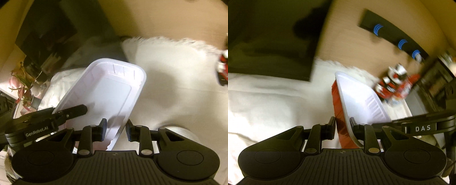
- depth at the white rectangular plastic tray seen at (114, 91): 0.183m
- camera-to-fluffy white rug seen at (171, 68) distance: 0.350m
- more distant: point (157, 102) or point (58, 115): point (157, 102)
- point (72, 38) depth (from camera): 0.335m
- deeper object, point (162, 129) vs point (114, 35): point (114, 35)
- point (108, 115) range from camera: 0.167m
